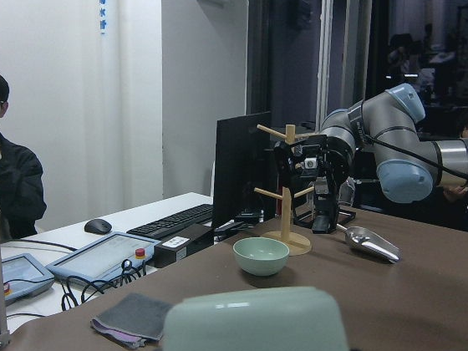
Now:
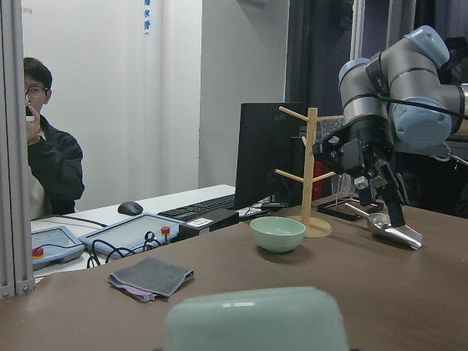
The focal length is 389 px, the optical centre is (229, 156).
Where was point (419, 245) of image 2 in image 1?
[397, 258]
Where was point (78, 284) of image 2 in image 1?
[58, 333]
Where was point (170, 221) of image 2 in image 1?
[142, 240]
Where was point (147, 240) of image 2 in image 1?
[124, 268]
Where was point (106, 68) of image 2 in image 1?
[60, 71]
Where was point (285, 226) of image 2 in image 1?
[268, 248]
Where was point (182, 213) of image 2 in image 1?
[154, 230]
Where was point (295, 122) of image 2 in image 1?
[267, 133]
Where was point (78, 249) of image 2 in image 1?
[48, 282]
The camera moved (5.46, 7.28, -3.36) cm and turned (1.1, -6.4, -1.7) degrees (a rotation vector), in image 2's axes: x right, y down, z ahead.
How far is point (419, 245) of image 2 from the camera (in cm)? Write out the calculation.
Match in image 1: (397, 258)
Lens distortion: small
Corrected for the turn = (397, 258) rotated by (-1.1, 6.4, 1.7) degrees = (449, 278)
Parallax in y = 278 - 245 = 33 px
Pixels from centre = 278 - 156 = 122 px
Depth = (focal length * move down - pixels from centre * move ahead) / parallax = (389 * 7.28 - 122 * (-3.36)) / 33 = (2831.92 - (-409.92)) / 33 = 3241.84 / 33 = 98.2 cm
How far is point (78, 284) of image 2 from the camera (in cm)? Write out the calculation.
Match in image 1: (58, 333)
Lens distortion: small
Corrected for the turn = (58, 333) rotated by (-1.1, 6.4, 1.7) degrees = (101, 330)
Parallax in y = 330 - 284 = 46 px
Pixels from centre = 330 - 156 = 174 px
Depth = (focal length * move down - pixels from centre * move ahead) / parallax = (389 * 7.28 - 174 * (-3.36)) / 46 = (2831.92 - (-584.64)) / 46 = 3416.56 / 46 = 74.3 cm
